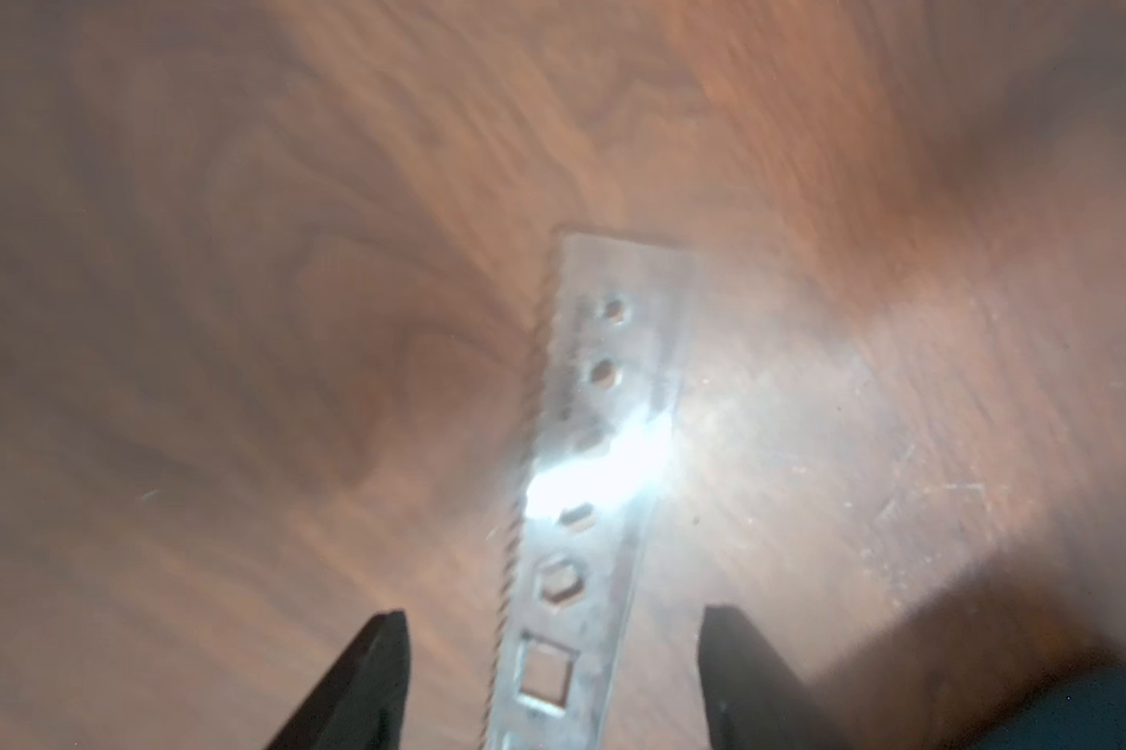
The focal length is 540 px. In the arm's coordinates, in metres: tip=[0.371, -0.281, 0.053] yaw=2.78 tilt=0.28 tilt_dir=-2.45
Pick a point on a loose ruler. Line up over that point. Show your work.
Loose ruler: pixel (587, 495)
Spot straight below the gripper: (540, 496)
Offset right in the image: about 0.012 m
Offset up in the image: about -0.001 m
Image right, in the arm's axes = (cos(yaw), sin(yaw)) = (cos(2.78), sin(2.78)) = (-0.935, 0.354)
Image up, in the arm's axes = (-sin(yaw), cos(yaw)) = (-0.354, -0.935)
Move = offset right * image right + offset up * image up = 0.012 * (-0.935, 0.354) + (-0.001) * (-0.354, -0.935) = (-0.011, 0.005) m
New position = tip + move = (0.371, -0.281) + (-0.011, 0.005) = (0.360, -0.276) m
Length of the move = sqrt((-0.011)^2 + 0.005^2) = 0.012 m
Lined up already (within 0.02 m)? 0.012 < 0.02, so yes
